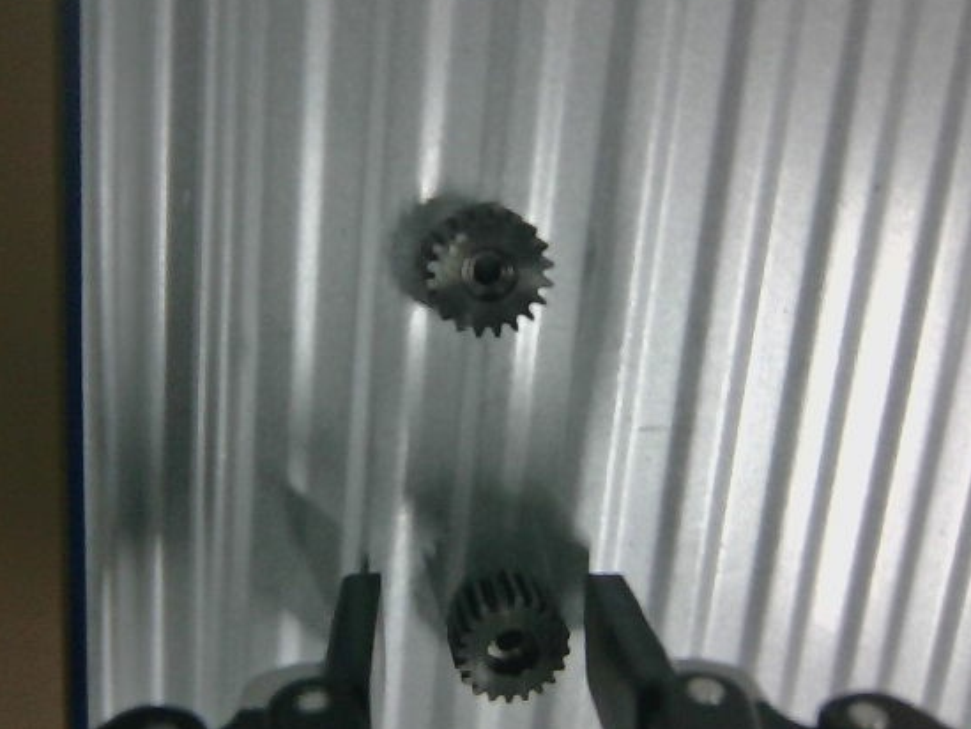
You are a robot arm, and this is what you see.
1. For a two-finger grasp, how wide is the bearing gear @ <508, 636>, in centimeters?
Roughly 2 cm
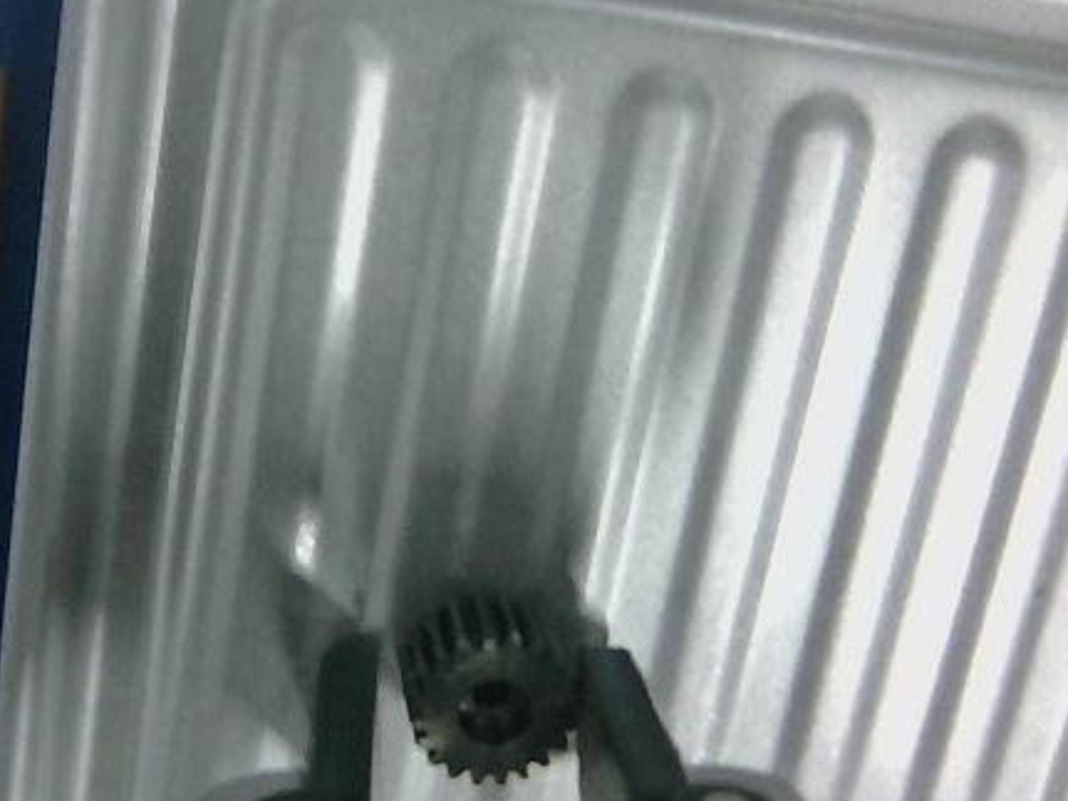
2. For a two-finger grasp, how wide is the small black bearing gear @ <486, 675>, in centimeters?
Roughly 2 cm
